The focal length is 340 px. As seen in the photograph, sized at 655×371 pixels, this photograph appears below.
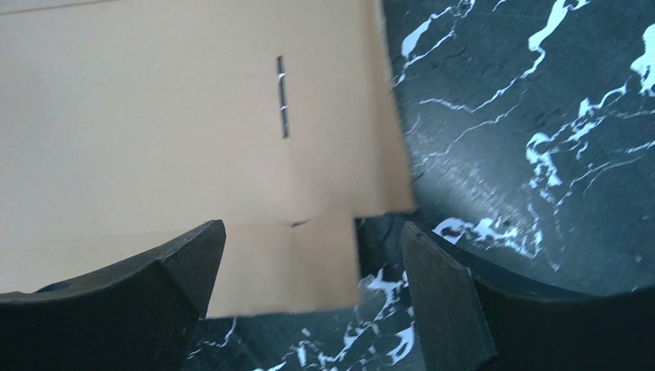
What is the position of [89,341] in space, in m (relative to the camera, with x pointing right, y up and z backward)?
(-0.046, -0.030, -0.065)

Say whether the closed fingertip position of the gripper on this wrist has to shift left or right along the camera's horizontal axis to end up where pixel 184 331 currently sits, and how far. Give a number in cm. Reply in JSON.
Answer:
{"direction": "left", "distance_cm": 3.9}

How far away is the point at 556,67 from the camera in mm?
190

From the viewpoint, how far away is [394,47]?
218 mm

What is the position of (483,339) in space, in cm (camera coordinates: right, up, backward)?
(3.5, -3.3, -7.4)

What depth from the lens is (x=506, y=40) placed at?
0.198m

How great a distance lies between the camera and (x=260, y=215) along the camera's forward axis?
9.59 inches

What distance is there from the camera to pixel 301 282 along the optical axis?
0.763ft

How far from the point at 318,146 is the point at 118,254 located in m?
0.179

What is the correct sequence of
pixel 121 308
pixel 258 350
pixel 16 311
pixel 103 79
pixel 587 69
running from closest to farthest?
1. pixel 16 311
2. pixel 121 308
3. pixel 587 69
4. pixel 258 350
5. pixel 103 79

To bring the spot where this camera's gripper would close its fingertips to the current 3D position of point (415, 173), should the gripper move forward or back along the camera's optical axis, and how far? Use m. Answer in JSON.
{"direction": "forward", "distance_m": 0.063}

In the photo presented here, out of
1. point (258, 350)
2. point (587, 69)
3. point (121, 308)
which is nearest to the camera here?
point (121, 308)

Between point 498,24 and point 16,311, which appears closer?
point 16,311

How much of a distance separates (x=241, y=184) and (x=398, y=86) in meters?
0.131

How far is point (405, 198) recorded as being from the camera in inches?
8.42

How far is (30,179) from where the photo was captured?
269mm

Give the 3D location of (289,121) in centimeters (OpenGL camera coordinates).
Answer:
(-2.8, 4.8, -23.9)

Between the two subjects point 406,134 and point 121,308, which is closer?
point 121,308

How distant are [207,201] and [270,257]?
6.7cm

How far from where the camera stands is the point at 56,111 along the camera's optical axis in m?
0.268

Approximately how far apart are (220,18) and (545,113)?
23.7cm

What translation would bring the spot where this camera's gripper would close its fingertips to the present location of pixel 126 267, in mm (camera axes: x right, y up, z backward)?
(-46, -3, 61)

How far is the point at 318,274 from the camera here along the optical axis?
22.9cm

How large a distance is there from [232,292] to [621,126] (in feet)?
0.868

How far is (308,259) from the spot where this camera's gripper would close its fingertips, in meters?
0.087

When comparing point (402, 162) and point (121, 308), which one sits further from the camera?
point (402, 162)

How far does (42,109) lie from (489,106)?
33.6cm
